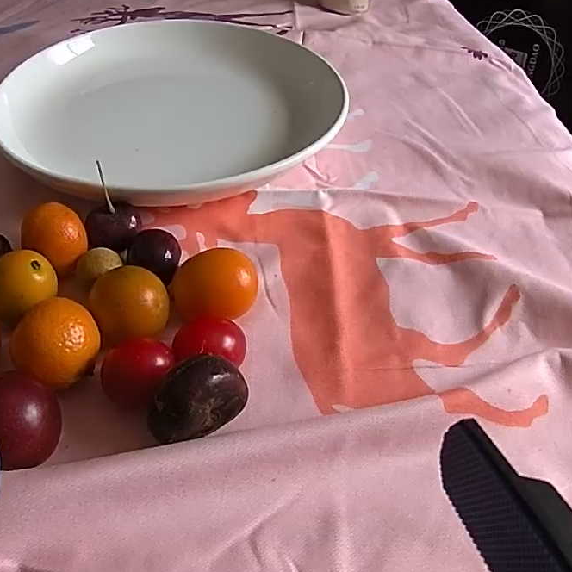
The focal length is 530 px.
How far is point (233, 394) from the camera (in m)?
0.20
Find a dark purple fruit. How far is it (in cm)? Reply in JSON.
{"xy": [203, 391], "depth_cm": 19.3}
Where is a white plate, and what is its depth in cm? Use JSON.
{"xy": [189, 111], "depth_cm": 38.0}
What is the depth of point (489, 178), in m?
0.33
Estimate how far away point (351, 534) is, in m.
0.18
